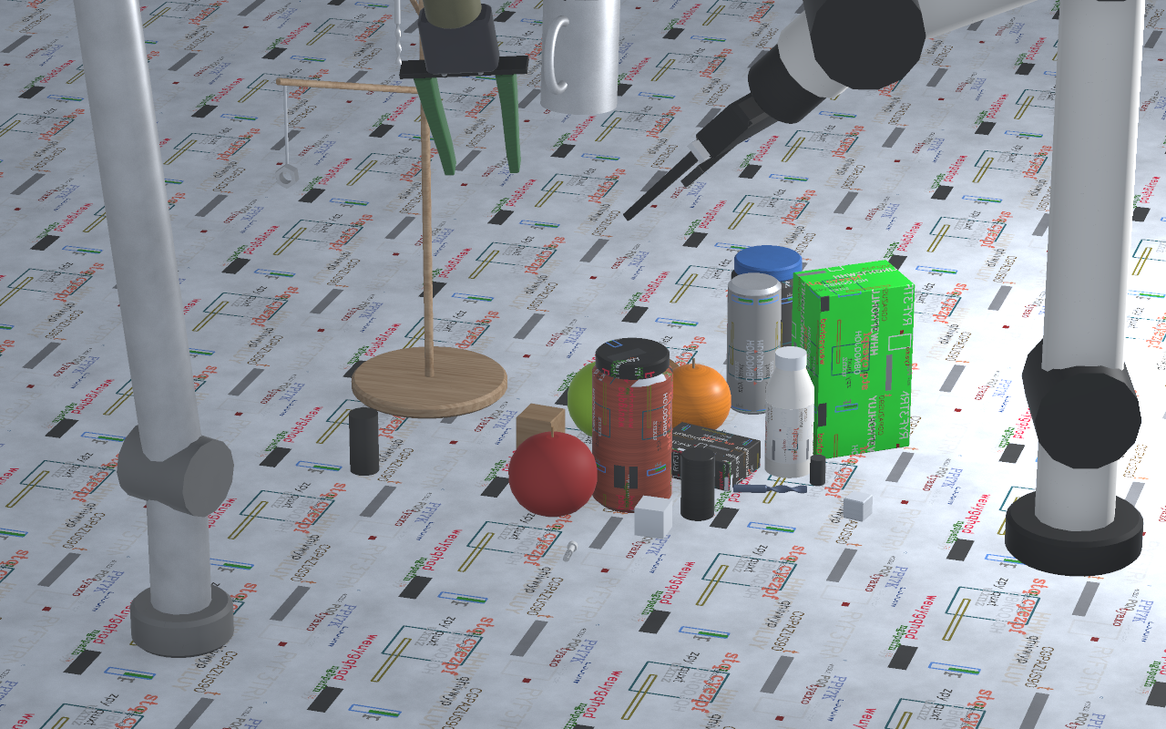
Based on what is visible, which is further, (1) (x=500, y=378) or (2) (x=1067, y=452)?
(1) (x=500, y=378)

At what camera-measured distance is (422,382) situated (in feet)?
13.251

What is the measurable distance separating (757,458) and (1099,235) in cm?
47.5

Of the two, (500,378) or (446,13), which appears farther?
(500,378)

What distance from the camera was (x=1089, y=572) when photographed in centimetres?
365.9

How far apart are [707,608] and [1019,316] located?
76.8 centimetres

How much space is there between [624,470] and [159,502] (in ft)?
1.634

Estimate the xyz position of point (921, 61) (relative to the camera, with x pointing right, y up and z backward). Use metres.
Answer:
(0.421, 0.377, -4.997)

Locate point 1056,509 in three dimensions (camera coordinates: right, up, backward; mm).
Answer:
(432, -133, -3670)

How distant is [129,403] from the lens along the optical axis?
402.6 cm

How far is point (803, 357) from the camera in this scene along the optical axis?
382.6 cm

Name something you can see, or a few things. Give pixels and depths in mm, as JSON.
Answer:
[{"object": "can", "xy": [751, 339], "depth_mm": 3963}, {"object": "block", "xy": [857, 506], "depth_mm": 3766}]

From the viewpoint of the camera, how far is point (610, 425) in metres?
3.753

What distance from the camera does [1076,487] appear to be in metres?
3.654

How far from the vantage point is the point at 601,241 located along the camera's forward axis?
4432 millimetres

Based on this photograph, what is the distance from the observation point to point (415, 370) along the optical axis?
406.7 centimetres

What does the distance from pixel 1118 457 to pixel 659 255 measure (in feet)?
2.920

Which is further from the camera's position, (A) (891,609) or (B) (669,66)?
(B) (669,66)
